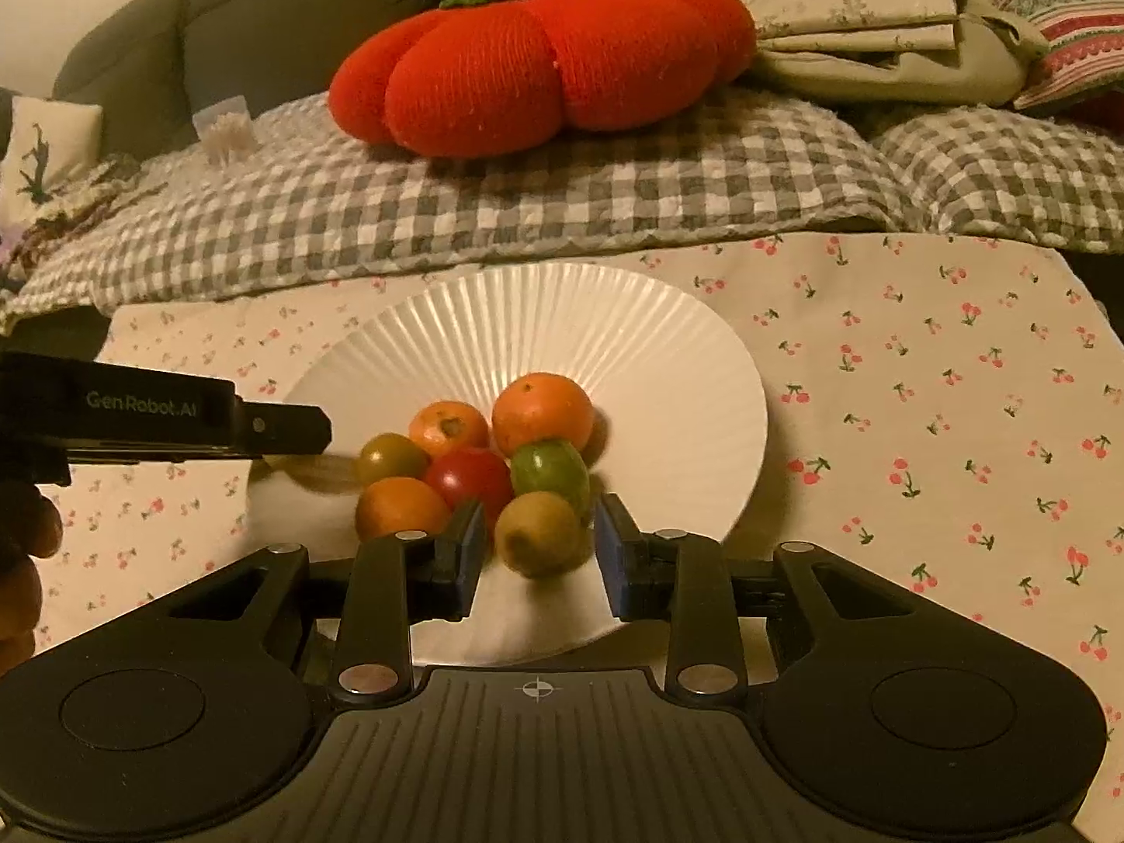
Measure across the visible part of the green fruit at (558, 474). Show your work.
Physical span ≈ 3.0 cm
Endpoints: (514, 454), (590, 489)
Apparent span = sqrt((590 - 514)^2 + (489 - 454)^2) = 84 px
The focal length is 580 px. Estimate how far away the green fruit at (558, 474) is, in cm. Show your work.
Depth = focal length * physical span / apparent span = 580 * 3.0 / 84 = 20.7 cm
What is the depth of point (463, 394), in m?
0.281
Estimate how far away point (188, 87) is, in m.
0.917
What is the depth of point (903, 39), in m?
0.365
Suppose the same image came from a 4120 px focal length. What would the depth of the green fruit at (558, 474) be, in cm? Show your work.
Depth = focal length * physical span / apparent span = 4120 * 3.0 / 84 = 147.1 cm
